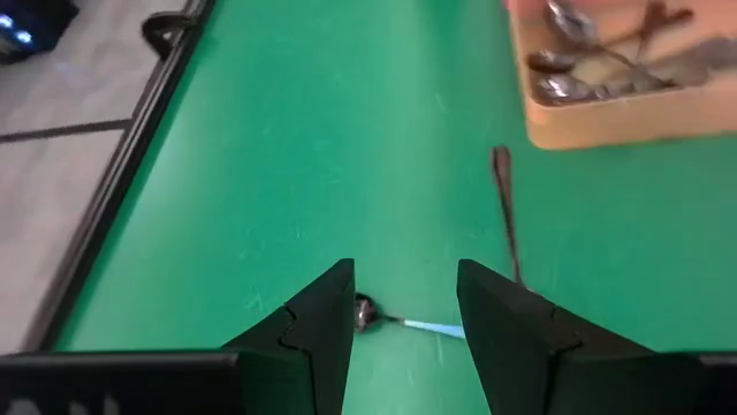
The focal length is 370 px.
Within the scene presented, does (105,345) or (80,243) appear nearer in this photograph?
(105,345)

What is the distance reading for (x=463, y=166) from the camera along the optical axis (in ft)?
1.17

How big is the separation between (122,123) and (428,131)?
6.965ft

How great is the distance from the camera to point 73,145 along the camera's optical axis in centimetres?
199.6

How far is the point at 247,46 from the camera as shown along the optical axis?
1.781 ft

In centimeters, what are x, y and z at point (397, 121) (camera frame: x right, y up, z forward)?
(2.8, 9.7, 40.4)

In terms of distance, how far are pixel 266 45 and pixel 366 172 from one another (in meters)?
0.29

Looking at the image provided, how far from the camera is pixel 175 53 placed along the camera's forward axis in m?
0.56

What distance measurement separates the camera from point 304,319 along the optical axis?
6.9 centimetres

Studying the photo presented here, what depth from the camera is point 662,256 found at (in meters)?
0.28

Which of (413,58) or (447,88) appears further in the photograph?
(413,58)

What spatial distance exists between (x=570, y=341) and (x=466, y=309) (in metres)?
0.04

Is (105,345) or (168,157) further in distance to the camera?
(168,157)

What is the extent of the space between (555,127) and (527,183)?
2.06 inches

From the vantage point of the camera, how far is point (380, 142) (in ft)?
1.30

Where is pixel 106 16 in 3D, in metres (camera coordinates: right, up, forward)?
(-1.840, 1.344, 2.553)

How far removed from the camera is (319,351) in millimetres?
64

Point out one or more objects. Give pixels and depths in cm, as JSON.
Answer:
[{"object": "yellow bin", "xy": [599, 128], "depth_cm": 30.1}, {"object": "plain metal spoon", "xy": [503, 213], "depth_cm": 32.3}, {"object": "light-blue-handled spoon", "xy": [403, 323], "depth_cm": 30.3}]
